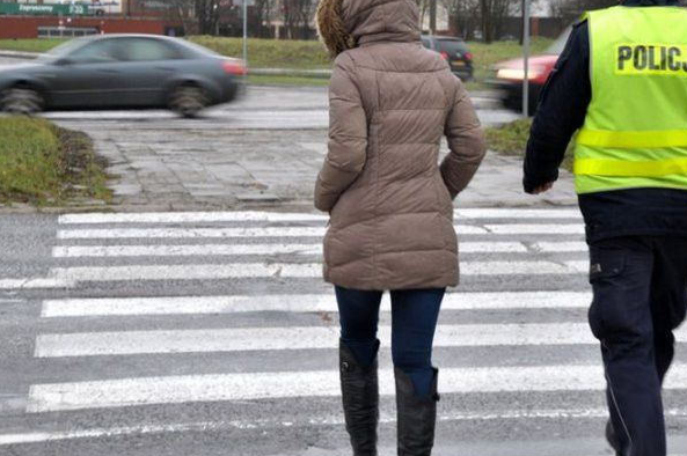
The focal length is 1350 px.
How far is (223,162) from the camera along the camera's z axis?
52.6 feet

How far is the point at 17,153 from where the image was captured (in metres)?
15.0

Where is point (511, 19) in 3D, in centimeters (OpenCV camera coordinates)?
(970, -1208, 7747)

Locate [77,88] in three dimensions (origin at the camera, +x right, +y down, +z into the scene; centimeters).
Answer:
(-455, -239, 2309)

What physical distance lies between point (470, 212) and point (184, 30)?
57.6 metres

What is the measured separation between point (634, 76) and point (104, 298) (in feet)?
15.7

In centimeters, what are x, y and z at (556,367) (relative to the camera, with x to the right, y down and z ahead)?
(105, 69, 668)

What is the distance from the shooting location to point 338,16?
15.2 ft

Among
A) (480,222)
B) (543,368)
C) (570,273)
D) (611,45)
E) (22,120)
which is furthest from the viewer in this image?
(22,120)

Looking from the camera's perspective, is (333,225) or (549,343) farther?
(549,343)

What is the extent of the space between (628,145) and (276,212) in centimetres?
807

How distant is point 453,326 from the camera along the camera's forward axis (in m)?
7.59

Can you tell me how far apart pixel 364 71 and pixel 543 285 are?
4637 millimetres

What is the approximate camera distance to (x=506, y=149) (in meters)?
17.5

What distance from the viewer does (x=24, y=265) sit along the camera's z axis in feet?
31.0

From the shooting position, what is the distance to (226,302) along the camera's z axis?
27.1ft

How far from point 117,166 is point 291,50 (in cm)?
3563

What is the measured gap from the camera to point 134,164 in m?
15.6

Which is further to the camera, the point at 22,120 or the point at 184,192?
the point at 22,120

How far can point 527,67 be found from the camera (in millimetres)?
20923

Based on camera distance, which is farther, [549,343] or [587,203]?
[549,343]

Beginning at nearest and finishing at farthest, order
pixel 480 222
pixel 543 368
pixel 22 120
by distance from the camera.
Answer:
1. pixel 543 368
2. pixel 480 222
3. pixel 22 120

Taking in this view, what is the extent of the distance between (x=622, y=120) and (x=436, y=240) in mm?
729
